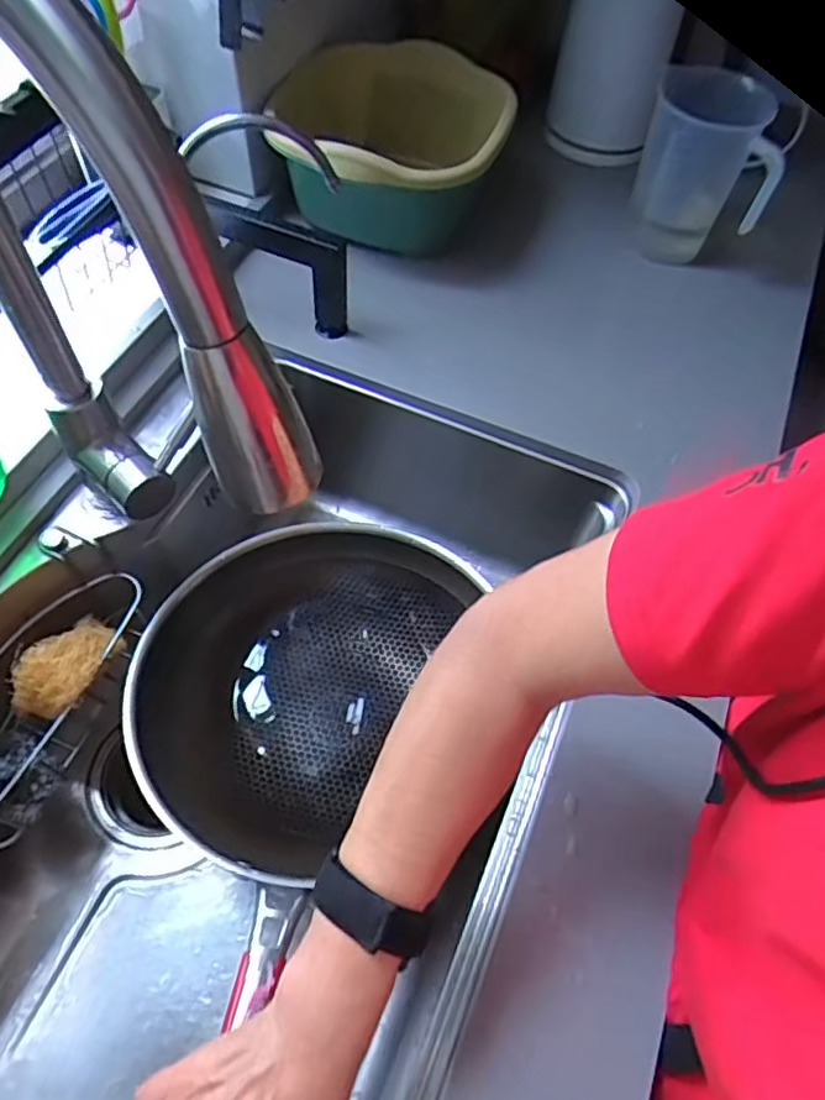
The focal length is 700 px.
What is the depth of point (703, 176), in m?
0.711
